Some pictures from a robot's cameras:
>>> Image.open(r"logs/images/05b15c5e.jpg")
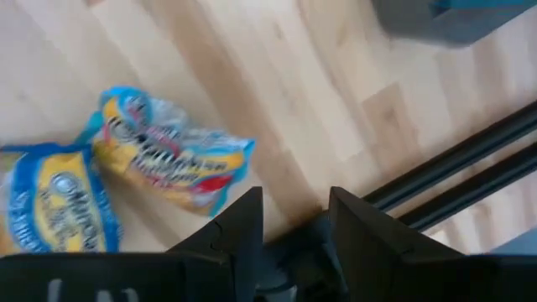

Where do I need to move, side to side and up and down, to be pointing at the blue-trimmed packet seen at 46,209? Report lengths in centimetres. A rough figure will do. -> 19 cm to the left, 6 cm down
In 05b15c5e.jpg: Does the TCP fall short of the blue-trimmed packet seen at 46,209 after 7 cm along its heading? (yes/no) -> yes
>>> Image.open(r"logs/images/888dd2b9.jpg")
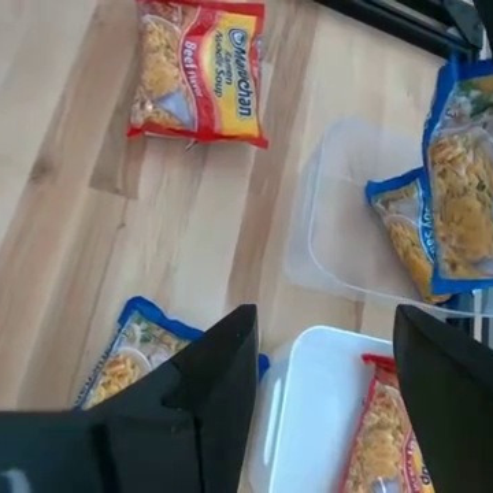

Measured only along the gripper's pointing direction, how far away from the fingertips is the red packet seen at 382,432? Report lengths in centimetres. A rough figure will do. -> 19 cm
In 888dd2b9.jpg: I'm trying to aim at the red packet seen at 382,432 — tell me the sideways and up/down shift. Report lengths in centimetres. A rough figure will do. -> 7 cm to the right, 21 cm down
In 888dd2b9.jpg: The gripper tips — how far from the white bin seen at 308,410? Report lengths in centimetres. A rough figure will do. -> 29 cm
